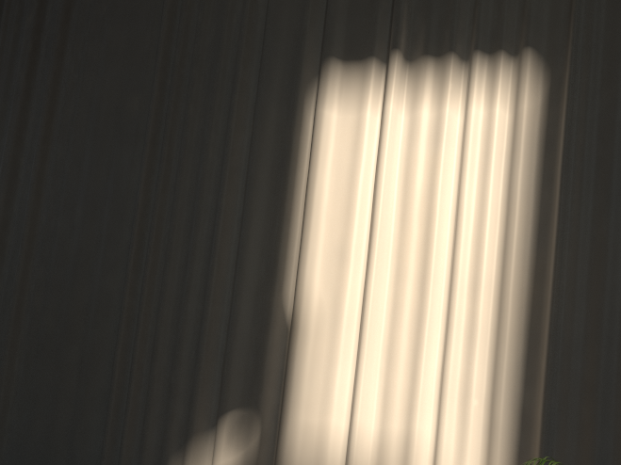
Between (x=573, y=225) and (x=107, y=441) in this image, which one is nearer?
(x=573, y=225)

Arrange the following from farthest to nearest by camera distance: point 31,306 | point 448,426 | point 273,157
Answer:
1. point 31,306
2. point 273,157
3. point 448,426

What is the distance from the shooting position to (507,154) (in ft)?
20.4

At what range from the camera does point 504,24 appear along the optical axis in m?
6.45

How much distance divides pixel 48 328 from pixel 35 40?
8.96ft

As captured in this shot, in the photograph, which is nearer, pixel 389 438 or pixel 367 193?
pixel 389 438

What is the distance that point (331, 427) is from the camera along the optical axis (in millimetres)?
6096

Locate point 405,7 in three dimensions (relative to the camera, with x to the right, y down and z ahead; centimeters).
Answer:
(75, -174, 677)

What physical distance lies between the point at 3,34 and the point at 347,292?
14.4 feet

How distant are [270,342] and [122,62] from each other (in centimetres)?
299

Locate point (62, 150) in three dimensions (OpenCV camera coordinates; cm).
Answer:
(-220, -71, 781)

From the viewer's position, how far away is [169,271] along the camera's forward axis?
7.00 meters

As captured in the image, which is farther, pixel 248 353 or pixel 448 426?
pixel 248 353

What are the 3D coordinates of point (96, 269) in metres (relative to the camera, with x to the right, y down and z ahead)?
(-1.83, 0.33, 7.33)

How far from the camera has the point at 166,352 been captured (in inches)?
270

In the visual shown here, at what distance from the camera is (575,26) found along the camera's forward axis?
6.17 metres

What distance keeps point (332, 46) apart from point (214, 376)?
2.81m

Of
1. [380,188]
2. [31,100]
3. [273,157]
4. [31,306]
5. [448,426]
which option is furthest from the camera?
[31,100]

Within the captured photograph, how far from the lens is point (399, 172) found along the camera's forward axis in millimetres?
6514

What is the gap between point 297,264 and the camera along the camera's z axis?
6.67 metres

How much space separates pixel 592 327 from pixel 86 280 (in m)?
4.26

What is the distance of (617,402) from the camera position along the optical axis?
5384 mm

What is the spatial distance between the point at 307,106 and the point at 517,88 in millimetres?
1704
